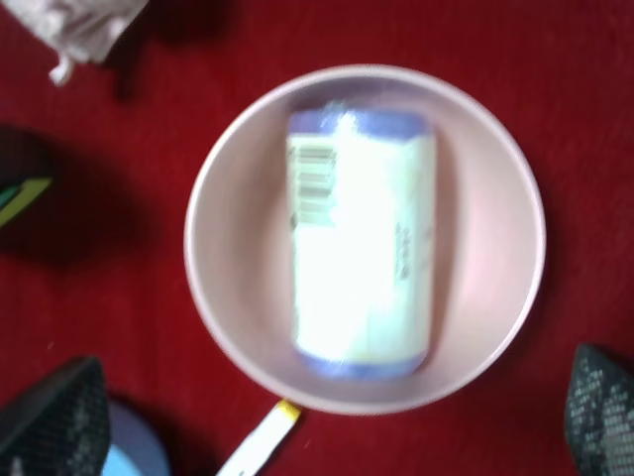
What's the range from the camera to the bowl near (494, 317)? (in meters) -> Looks like 0.273 m.
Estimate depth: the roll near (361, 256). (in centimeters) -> Around 24.7 cm.
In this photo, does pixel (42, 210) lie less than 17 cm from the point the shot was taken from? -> no
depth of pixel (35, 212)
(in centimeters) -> Pixel (35, 212) sits about 32.2 cm away.
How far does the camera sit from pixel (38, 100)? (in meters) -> Roughly 0.312 m from the viewpoint.
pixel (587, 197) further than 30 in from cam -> no
